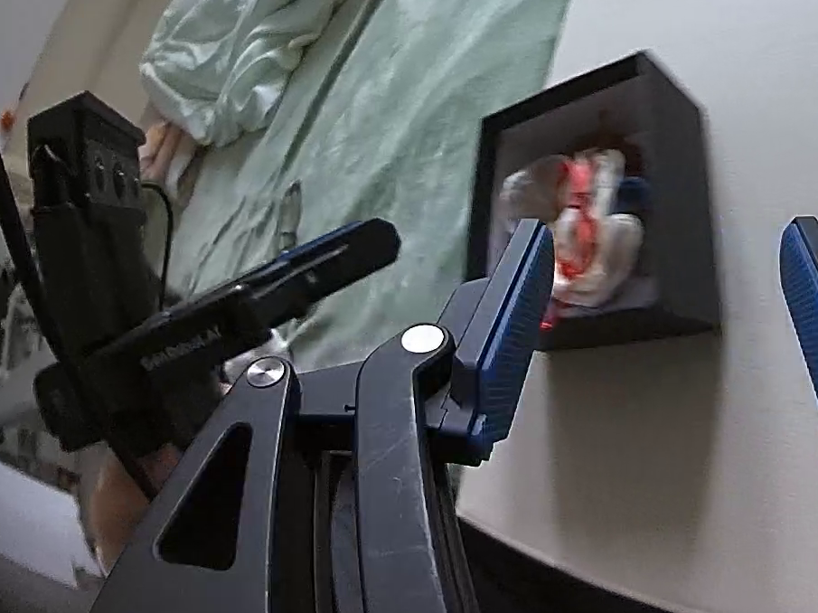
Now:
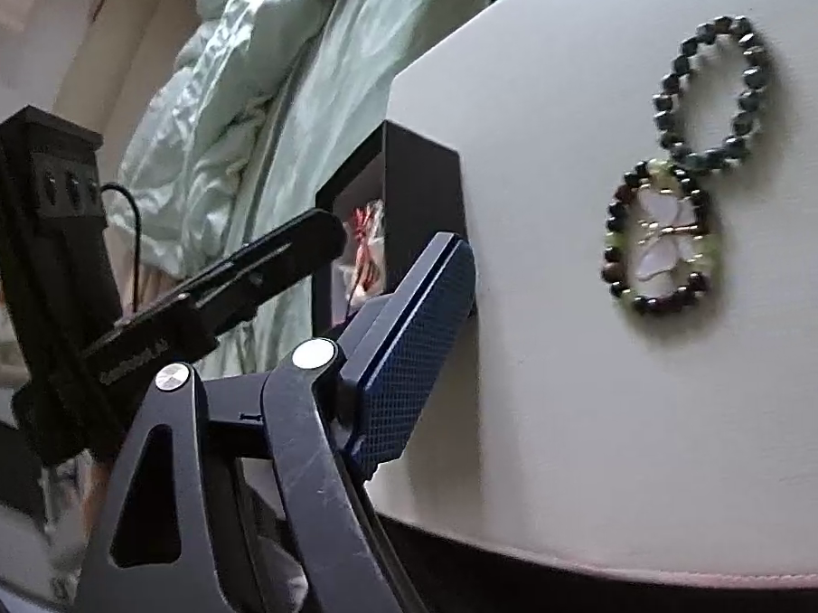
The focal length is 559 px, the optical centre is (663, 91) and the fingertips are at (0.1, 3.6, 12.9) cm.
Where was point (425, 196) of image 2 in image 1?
[676, 159]
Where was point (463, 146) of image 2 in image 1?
[708, 100]
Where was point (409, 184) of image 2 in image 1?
[668, 142]
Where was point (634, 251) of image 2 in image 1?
out of view
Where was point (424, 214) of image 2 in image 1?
[677, 181]
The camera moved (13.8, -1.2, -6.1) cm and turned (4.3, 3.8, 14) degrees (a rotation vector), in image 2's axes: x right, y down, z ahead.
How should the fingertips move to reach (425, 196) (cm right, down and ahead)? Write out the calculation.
Same point in image 1: (676, 159)
Lens distortion: too large to triangulate
Depth: about 29.5 cm
Right of the camera: about -13.6 cm
Down from the camera: about 6.0 cm
Offset = (right, down, depth) - fingertips = (-13.6, 6.0, 29.5) - (0.1, 3.6, 12.9) = (-13.7, 2.4, 16.6) cm
Between the fingers? no
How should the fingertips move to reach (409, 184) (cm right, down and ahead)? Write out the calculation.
Same point in image 1: (668, 142)
Lens distortion: too large to triangulate
Depth: about 28.9 cm
Right of the camera: about -14.3 cm
Down from the camera: about 5.3 cm
Offset = (right, down, depth) - fingertips = (-14.3, 5.3, 28.9) - (0.1, 3.6, 12.9) = (-14.4, 1.7, 16.0) cm
Between the fingers? no
